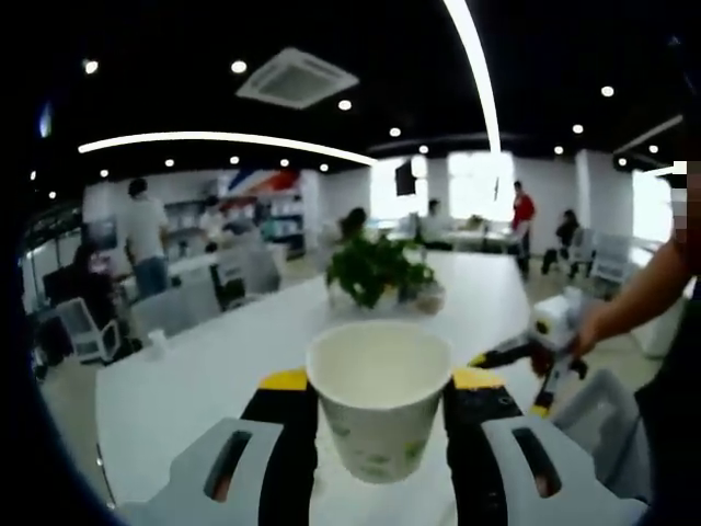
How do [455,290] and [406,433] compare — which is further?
[455,290]

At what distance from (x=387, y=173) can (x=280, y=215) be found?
112.03 inches

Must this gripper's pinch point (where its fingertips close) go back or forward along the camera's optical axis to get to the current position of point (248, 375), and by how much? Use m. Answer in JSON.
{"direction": "forward", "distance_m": 0.391}

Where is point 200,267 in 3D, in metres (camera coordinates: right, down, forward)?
(-1.941, -0.011, 2.107)

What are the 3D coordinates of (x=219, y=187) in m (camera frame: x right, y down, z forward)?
(-3.336, -1.758, 4.043)

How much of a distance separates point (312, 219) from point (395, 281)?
5.75 metres

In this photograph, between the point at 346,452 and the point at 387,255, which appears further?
the point at 387,255

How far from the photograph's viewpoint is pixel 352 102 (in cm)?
299.1

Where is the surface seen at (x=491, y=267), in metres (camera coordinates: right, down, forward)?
(0.775, -0.006, 1.393)

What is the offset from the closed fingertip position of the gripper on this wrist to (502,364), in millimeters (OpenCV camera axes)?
(225, 114, 209)

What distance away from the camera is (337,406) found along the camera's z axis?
78mm

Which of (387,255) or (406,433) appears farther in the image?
(387,255)

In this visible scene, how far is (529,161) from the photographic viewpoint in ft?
12.46

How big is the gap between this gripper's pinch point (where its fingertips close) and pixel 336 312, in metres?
0.80

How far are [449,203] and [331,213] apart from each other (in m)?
3.37

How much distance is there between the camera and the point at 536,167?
3743mm

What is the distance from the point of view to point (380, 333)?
0.403ft

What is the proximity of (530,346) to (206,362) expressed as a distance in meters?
0.83

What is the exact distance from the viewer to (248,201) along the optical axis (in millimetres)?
4667

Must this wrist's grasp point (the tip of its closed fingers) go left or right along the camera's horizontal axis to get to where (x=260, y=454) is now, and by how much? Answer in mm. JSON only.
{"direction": "left", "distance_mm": 32}

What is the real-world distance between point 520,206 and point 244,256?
3.81m

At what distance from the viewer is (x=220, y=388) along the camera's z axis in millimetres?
447

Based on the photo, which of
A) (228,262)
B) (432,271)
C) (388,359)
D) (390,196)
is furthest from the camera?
(390,196)

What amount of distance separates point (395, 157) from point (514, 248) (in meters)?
3.90

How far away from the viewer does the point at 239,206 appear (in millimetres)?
4487

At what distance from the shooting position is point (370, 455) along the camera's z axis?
0.282ft

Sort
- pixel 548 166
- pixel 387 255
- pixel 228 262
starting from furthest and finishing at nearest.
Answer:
pixel 548 166 → pixel 228 262 → pixel 387 255
